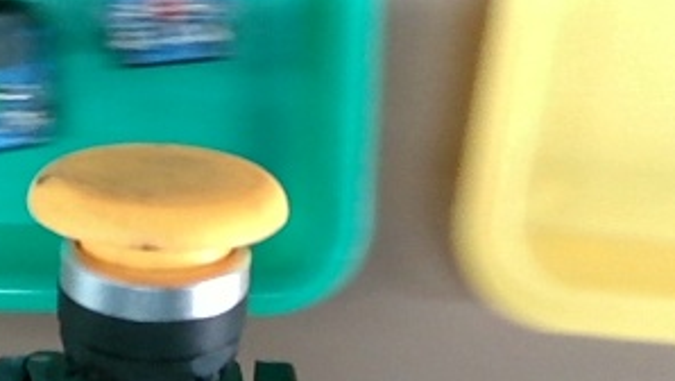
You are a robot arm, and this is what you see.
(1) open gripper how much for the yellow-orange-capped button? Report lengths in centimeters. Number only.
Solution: 4.0
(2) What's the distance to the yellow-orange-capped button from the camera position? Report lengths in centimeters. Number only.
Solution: 13.1
